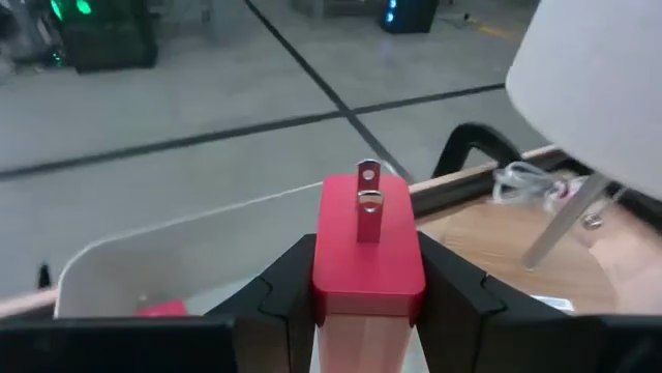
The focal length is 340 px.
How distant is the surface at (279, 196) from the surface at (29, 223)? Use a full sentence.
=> The distance separating the surface at (29, 223) and the surface at (279, 196) is roughly 1.432 m.
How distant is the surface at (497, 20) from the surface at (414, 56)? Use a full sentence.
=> The distance separating the surface at (414, 56) and the surface at (497, 20) is roughly 1.885 m.
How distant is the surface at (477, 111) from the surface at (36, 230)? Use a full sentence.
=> The distance separating the surface at (36, 230) and the surface at (477, 111) is roughly 2.345 m.
